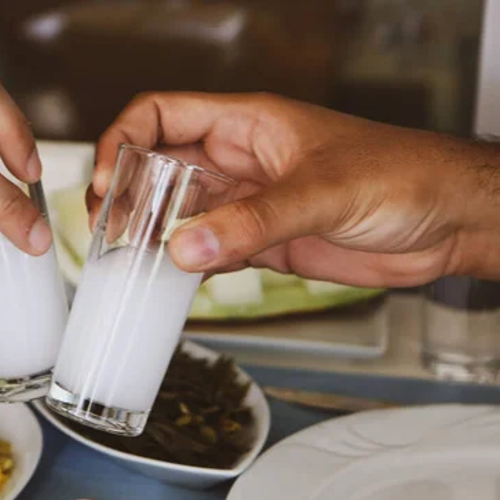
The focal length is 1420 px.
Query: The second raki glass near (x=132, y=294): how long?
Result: In the real world, the longest dimension of the second raki glass near (x=132, y=294) is about 136 millimetres.
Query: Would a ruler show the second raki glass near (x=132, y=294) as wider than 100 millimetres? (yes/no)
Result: no
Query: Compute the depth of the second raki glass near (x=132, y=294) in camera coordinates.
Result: The second raki glass near (x=132, y=294) has a depth from the camera of 687 millimetres.
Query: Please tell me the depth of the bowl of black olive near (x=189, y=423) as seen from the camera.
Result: The depth at the bowl of black olive near (x=189, y=423) is 798 millimetres.
